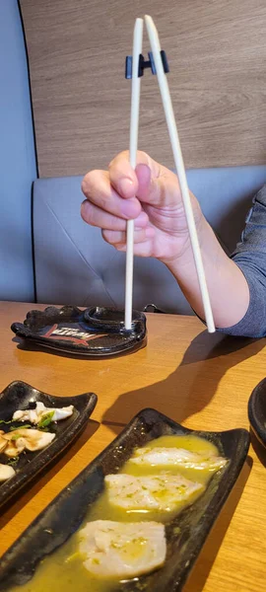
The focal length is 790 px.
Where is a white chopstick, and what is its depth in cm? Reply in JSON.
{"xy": [180, 169], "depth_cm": 46.9}
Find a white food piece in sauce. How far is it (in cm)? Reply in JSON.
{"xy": [150, 491], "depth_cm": 46.8}
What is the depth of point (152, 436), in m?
0.53
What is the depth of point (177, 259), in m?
0.62
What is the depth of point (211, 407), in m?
0.58
